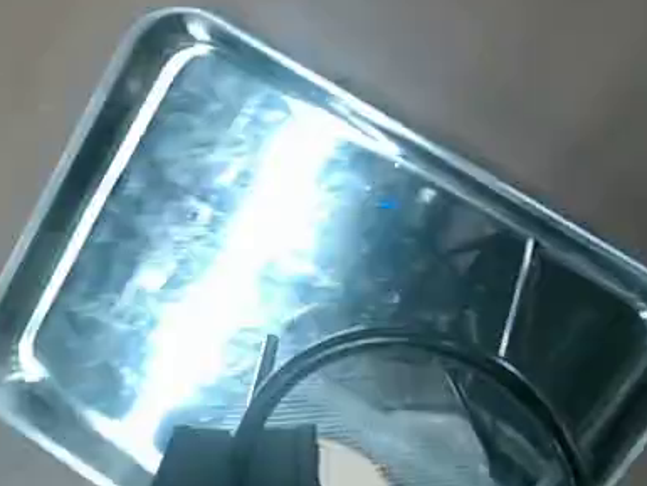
Could you estimate how far pixel (88, 64) is from the camera? In cm, please.
29.2 cm.

Would you say pixel (352, 68) is behind pixel (187, 485), depth-wise, from the camera's view? Yes or no?
Yes.

From this vantage point, how far off is pixel (335, 296)? In cm, please.
28.6 cm.

Please report the distance between the lens and pixel (135, 128). In cm, please.
29.0 cm.

How far back from the lens is pixel (644, 426)? In cm, please.
26.0 cm.

Looking at this photo, what's the depth of pixel (187, 392)? In cm, please.
29.8 cm.

